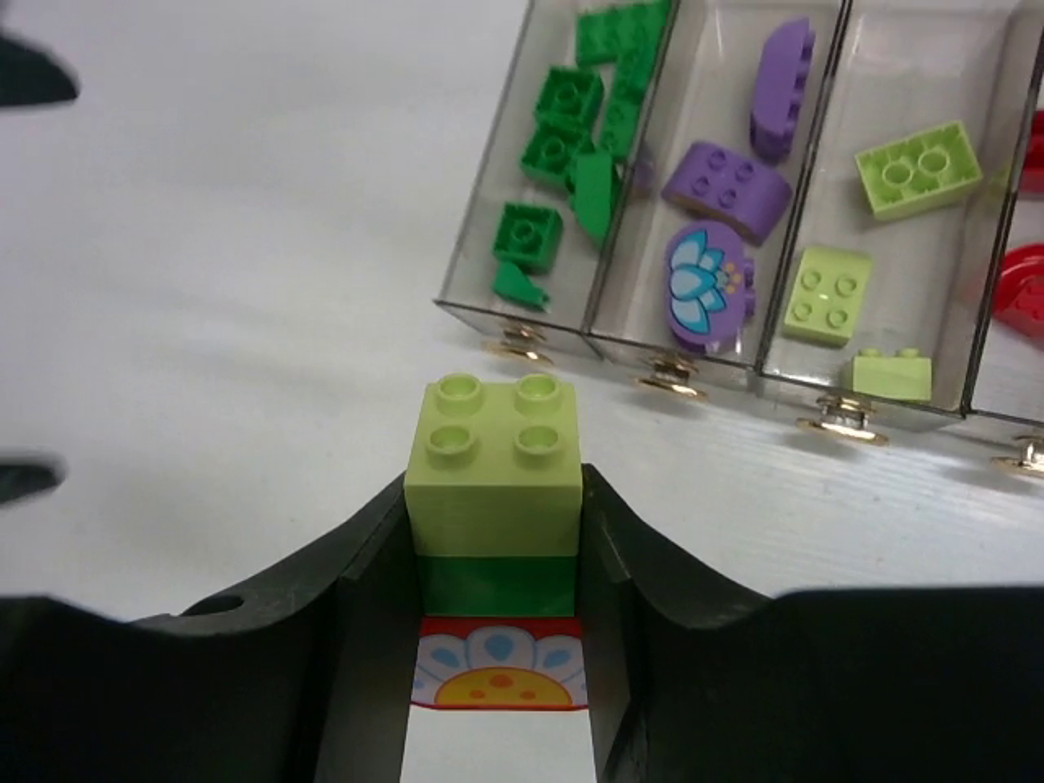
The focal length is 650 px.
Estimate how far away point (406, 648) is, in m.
0.111
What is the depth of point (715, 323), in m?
0.312
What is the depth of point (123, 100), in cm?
51.8
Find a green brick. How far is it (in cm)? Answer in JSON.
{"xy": [495, 482], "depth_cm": 11.3}
